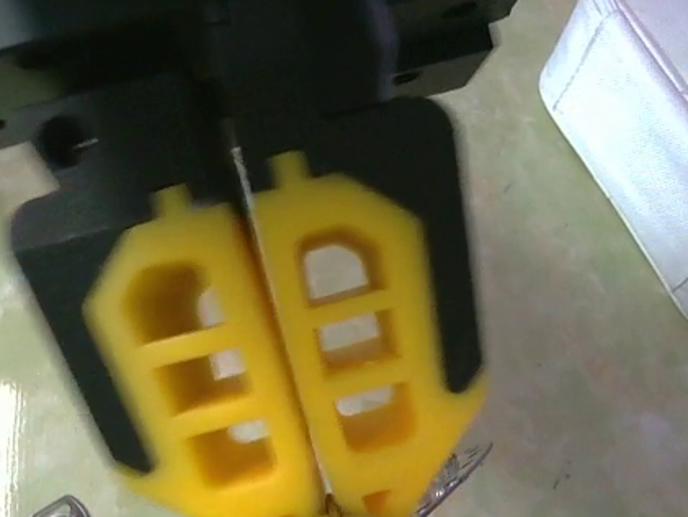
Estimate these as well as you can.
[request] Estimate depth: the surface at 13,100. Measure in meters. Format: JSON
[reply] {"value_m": 0.08}
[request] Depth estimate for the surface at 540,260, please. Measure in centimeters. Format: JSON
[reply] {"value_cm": 40}
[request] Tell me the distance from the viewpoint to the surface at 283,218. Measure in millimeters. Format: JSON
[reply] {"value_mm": 76}
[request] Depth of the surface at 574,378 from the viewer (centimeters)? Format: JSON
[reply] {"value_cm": 36}
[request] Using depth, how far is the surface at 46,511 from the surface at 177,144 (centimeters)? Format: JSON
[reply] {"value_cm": 28}
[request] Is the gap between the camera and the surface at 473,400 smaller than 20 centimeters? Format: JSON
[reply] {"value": true}
